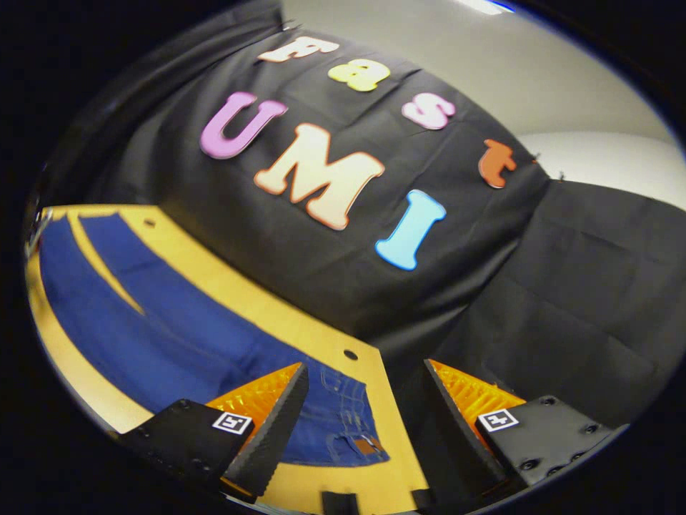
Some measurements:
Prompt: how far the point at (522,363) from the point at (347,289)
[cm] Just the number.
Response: 71.4

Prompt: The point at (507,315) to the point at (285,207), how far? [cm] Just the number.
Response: 92.9

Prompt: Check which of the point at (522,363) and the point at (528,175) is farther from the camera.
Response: point at (528,175)

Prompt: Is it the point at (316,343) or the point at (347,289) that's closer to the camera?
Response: point at (316,343)

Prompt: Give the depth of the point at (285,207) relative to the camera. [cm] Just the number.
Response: 69.4

